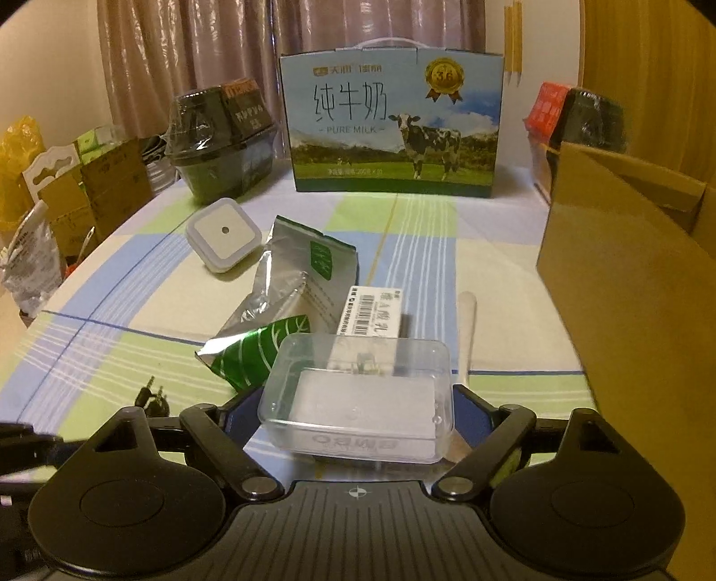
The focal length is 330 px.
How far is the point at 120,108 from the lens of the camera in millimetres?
1182

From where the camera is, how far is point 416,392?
0.422 ft

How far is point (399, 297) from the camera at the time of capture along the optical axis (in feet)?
0.758

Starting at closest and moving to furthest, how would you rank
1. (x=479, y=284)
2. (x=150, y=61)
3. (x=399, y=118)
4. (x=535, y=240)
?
1. (x=479, y=284)
2. (x=535, y=240)
3. (x=399, y=118)
4. (x=150, y=61)

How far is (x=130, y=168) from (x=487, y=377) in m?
1.329

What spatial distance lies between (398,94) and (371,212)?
15.3 cm

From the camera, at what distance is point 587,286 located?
0.195 meters

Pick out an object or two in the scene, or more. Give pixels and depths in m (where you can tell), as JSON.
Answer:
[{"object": "clear plastic box", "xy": [358, 397]}, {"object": "checked tablecloth", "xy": [134, 295], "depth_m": 0.298}]

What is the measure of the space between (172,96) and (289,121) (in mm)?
1282

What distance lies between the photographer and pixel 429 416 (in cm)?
11.9

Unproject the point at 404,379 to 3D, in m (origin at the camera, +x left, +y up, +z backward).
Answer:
(-0.019, -0.029, -0.134)

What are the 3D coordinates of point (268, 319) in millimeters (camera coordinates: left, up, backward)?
(52, -7, -192)

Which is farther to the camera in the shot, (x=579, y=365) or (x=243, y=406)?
(x=579, y=365)

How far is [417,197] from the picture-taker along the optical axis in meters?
0.417

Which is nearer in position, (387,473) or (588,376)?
(387,473)

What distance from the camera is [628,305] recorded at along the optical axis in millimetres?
146

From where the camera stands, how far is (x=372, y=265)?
309mm

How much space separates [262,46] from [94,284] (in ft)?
3.987
